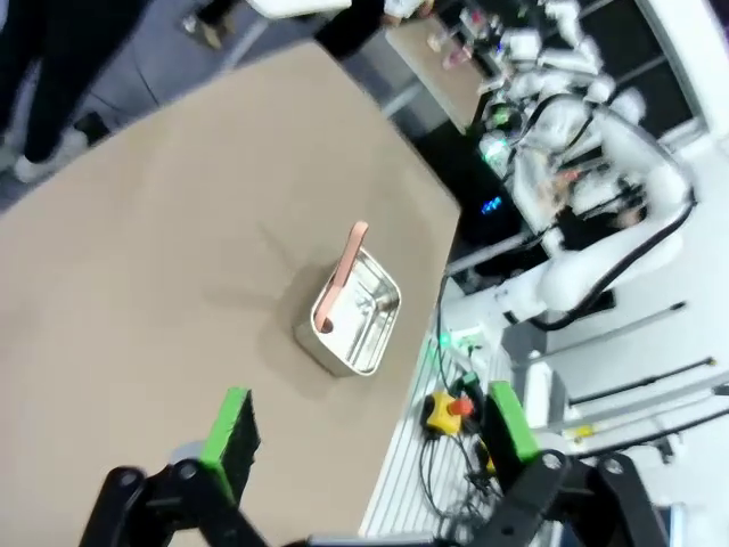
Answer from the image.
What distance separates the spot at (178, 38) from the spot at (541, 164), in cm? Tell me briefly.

The distance from the spot at (178, 38) to the spot at (541, 164) is 237.9 cm.

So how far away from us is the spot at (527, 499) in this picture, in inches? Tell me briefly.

In this image, the depth of the spot at (527, 499) is roughly 3.1 in.

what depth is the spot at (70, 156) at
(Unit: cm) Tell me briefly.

The spot at (70, 156) sits 112.6 cm from the camera.

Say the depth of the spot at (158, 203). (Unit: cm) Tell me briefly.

The spot at (158, 203) sits 47.7 cm from the camera.

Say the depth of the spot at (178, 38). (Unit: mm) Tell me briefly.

Measured from the camera, the spot at (178, 38) is 1750 mm away.

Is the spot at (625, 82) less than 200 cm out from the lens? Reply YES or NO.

NO

